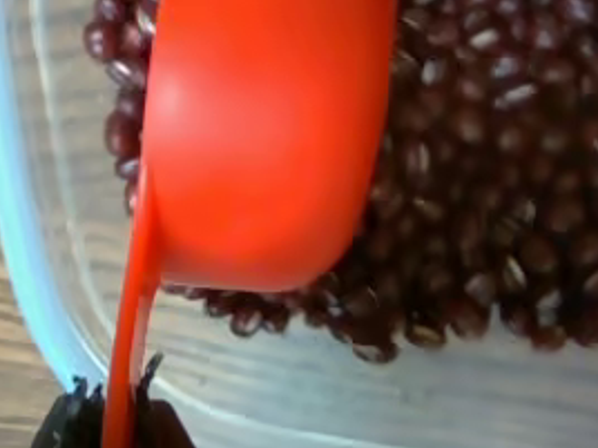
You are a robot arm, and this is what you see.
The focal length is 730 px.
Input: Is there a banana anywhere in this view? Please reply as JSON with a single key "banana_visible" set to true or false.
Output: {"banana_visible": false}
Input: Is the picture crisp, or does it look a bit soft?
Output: It looks a bit soft and blurry.
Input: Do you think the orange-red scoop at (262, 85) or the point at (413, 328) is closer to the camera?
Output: The orange-red scoop at (262, 85)
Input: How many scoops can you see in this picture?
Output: There is one scoop.
